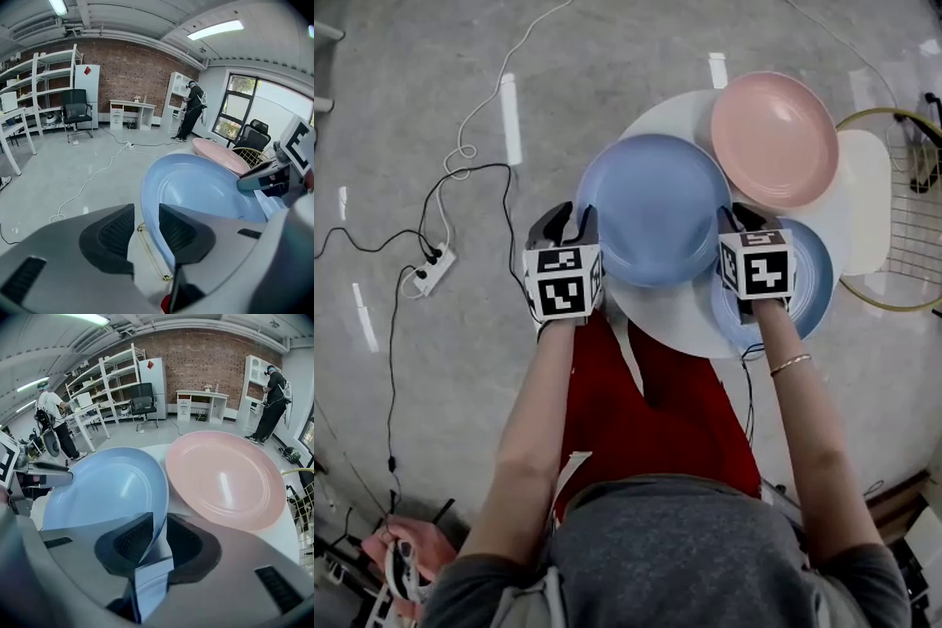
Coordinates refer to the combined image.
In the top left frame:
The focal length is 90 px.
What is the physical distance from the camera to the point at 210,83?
248.0 cm

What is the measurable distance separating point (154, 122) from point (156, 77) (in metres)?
1.452

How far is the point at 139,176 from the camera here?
103.1 cm

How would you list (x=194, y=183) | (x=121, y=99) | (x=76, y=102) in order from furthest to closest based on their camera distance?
1. (x=121, y=99)
2. (x=76, y=102)
3. (x=194, y=183)

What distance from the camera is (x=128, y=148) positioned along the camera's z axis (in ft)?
4.925

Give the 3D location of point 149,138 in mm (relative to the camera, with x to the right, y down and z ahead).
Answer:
(-173, -434, 2114)

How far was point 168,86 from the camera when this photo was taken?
255.0 cm

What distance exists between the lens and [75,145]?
3.966ft

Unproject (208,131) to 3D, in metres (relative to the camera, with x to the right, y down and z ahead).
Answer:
(1.750, -0.842, 2.963)

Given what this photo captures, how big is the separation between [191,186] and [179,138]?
2.379m

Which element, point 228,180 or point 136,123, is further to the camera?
point 136,123

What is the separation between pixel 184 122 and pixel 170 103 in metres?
1.184

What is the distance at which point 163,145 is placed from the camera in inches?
76.25

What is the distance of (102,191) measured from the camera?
2.456 ft

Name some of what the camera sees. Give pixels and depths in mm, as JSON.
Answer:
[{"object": "plate", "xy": [205, 190], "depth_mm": 165}]

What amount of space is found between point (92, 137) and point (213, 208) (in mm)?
2025

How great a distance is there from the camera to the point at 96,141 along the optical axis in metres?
1.478

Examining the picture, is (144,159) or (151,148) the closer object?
(144,159)
